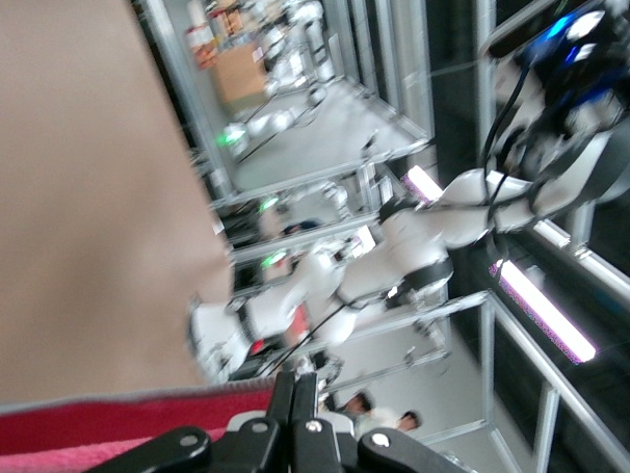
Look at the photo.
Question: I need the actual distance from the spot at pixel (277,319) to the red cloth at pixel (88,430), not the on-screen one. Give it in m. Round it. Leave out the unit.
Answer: 0.83

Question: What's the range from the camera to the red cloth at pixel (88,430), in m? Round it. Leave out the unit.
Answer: 0.21

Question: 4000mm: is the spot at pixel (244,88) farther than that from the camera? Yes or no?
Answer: no

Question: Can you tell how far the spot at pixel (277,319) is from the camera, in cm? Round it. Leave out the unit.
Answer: 103

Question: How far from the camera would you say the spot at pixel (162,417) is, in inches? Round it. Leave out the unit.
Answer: 8

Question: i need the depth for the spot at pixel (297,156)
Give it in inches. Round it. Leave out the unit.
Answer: 100

